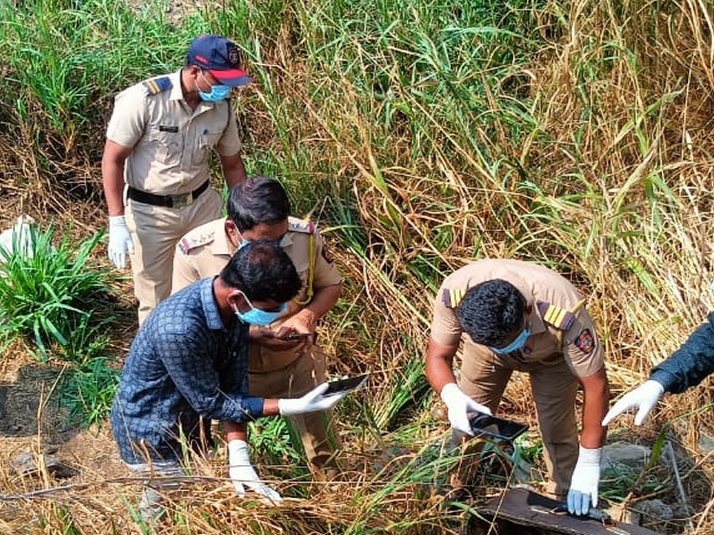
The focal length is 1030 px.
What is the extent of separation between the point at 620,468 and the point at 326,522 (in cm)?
166

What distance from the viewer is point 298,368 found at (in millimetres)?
4039

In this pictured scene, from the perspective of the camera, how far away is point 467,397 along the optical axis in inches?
148

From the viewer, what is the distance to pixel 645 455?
4547mm

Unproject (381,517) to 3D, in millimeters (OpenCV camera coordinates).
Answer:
(79, 818, 3383)

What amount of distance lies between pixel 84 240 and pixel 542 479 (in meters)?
3.42

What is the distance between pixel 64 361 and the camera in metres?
5.48

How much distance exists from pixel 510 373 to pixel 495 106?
2.09 metres

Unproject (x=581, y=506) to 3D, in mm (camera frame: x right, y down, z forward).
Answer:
(786, 838, 3627)

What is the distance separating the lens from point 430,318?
531cm

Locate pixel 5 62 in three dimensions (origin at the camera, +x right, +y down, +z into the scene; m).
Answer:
(-2.26, -1.32, 6.66)

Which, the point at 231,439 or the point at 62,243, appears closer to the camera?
the point at 231,439

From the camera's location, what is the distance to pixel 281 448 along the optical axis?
4.25 metres

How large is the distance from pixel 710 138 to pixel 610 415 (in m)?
2.43

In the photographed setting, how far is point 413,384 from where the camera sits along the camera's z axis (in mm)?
5125

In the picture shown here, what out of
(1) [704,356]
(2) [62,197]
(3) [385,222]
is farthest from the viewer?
(2) [62,197]

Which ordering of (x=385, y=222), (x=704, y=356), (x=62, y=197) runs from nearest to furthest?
(x=704, y=356), (x=385, y=222), (x=62, y=197)

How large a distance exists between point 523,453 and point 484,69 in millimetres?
2476

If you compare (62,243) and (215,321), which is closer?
(215,321)

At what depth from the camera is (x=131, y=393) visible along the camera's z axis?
3256mm

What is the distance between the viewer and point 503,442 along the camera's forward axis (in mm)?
3676

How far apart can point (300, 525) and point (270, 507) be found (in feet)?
0.49

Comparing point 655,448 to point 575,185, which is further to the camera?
point 575,185
